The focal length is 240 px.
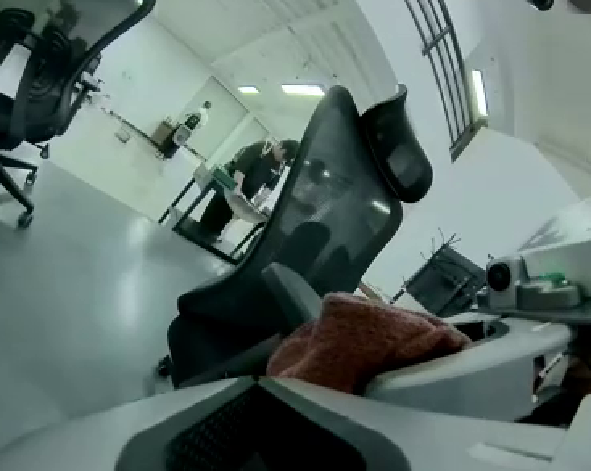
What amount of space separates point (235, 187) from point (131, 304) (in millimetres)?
1388

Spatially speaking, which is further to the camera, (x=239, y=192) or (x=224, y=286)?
(x=239, y=192)

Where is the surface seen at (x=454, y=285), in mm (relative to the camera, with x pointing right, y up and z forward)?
(1551, -447, 2169)

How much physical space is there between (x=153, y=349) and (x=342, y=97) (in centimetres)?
101.4

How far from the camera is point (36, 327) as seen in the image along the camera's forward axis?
0.449 meters

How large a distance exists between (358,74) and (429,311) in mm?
2763

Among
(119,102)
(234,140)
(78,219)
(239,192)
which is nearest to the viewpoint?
(78,219)

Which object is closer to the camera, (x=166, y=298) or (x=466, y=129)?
(x=166, y=298)

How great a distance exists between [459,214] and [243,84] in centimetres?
514.3

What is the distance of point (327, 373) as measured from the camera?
9.7cm

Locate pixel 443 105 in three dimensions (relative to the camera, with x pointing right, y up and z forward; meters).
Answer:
(1.905, 1.663, 2.781)

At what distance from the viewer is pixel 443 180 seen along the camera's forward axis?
3.189 meters

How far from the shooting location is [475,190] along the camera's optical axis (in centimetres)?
284.9

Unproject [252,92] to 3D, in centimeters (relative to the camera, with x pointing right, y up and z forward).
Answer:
(-90.9, 333.1, 520.2)

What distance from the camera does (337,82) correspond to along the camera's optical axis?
316.1 centimetres

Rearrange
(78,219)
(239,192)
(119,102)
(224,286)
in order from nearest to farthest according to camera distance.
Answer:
(224,286)
(78,219)
(239,192)
(119,102)

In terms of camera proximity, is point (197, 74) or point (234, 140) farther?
point (234, 140)

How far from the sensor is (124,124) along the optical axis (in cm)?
481.5

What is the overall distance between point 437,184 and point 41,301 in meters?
3.962

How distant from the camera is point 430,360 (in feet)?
0.302

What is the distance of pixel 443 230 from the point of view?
9.342 feet

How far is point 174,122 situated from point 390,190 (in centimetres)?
645.8

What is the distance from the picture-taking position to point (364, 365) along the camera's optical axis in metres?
0.094
